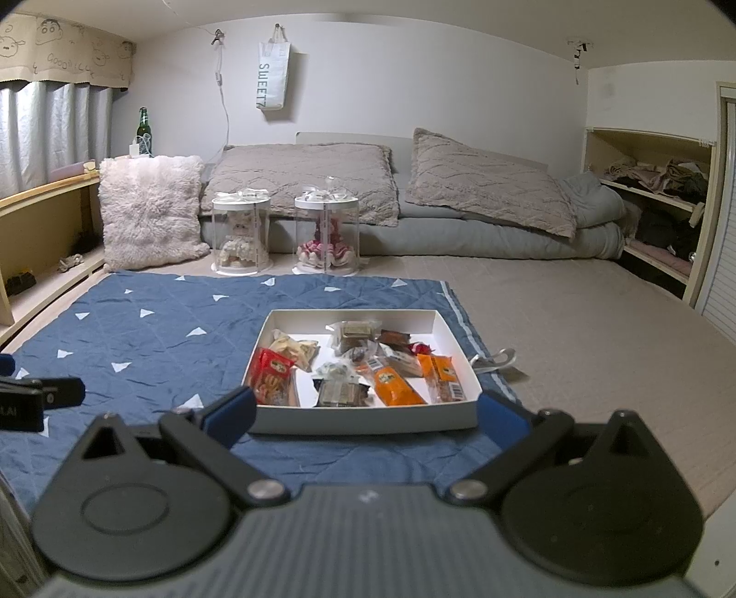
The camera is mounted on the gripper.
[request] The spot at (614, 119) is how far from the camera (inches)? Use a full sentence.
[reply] The spot at (614, 119) appears at a camera distance of 42.6 inches.
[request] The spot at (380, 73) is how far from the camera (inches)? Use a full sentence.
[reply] The z-distance from the camera to the spot at (380, 73) is 47.1 inches.
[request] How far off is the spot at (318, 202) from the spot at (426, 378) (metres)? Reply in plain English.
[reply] Straight-line distance, the spot at (426, 378) to the spot at (318, 202): 0.571 metres.
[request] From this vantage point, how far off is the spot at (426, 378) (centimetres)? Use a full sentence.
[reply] The spot at (426, 378) lies at roughly 52.1 centimetres from the camera.
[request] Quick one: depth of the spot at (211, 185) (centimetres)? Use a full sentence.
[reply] The range from the camera to the spot at (211, 185) is 106.9 centimetres.
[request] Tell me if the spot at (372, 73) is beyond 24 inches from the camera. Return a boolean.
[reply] True
